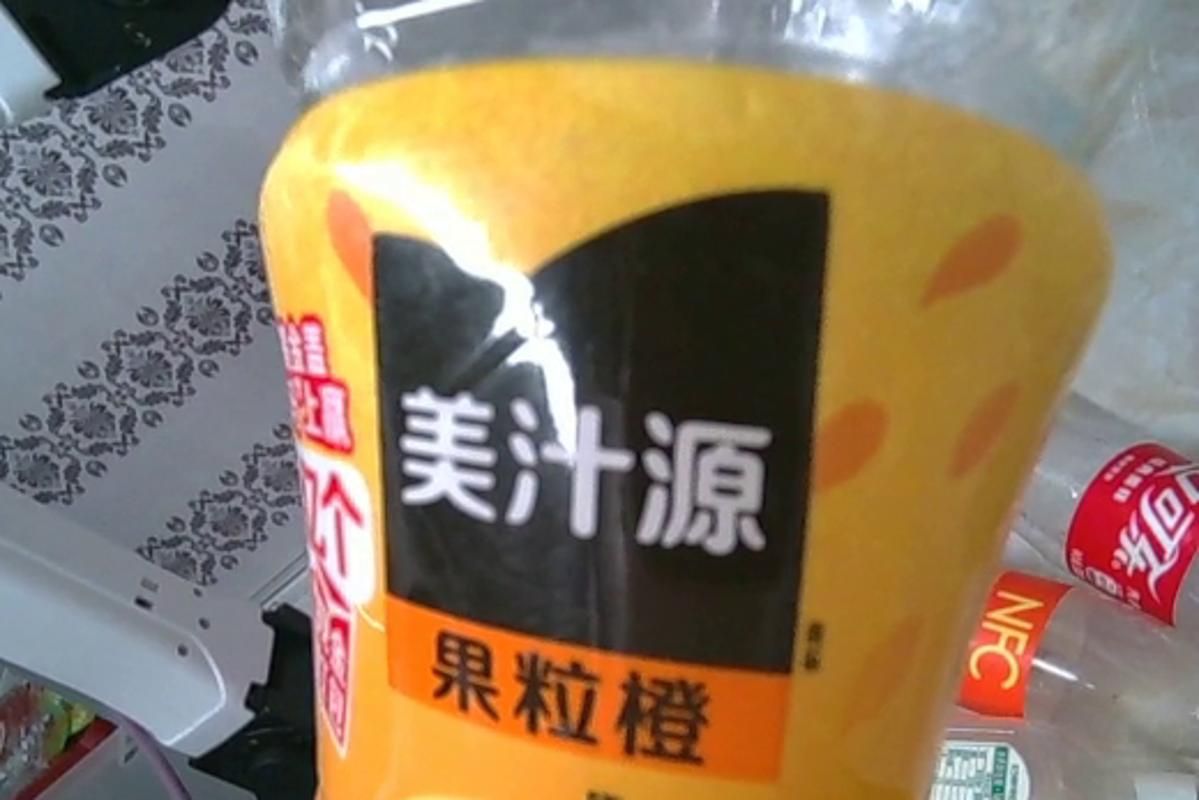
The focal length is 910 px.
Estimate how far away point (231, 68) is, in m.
0.582
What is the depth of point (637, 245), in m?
0.050
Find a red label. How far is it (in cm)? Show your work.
Position in the image: (1144, 519)
Opposite edges: (1113, 595), (1191, 462)
Size in the image = sqrt((1191 - 1113)^2 + (595 - 462)^2) = 154 px
Actual size: about 5.5 cm
Depth = focal length * actual size / size in the image = 910 * 5.5 / 154 = 32.5 cm
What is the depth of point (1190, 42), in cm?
54.0
